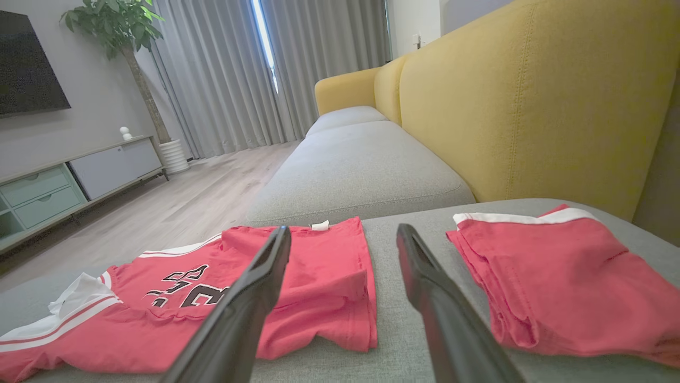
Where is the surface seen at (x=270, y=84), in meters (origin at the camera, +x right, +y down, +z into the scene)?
(-0.903, -1.651, 3.361)

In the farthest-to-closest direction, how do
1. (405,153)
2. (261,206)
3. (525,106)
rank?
1. (405,153)
2. (261,206)
3. (525,106)

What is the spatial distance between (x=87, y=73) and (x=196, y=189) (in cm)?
156.9

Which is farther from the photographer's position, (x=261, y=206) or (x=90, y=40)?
(x=90, y=40)

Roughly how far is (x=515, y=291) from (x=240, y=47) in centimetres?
389.9

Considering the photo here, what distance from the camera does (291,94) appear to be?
11.139 feet

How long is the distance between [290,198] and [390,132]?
629 millimetres

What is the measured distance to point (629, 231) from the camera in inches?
12.20

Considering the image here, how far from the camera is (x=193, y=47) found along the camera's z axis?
3191 millimetres

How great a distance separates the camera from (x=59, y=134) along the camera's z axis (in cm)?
203.9

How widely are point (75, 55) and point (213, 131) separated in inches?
61.45

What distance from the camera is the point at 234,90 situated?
11.126 ft

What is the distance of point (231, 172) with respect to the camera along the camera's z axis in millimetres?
2628

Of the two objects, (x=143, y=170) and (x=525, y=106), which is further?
(x=143, y=170)

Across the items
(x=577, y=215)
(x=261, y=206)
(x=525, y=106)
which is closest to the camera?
(x=577, y=215)

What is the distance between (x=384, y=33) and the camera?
10.092 feet

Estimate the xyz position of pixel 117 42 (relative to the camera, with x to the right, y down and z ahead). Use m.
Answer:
(-2.219, -1.682, 2.478)

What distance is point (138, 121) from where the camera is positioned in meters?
2.842

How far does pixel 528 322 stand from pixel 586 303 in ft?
0.157

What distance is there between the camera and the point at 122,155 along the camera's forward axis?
2.258 meters

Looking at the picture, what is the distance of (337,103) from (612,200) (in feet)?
8.090

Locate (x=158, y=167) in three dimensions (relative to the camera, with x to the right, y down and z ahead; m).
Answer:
(-1.877, -0.457, 2.656)

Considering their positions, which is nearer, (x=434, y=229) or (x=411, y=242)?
(x=411, y=242)
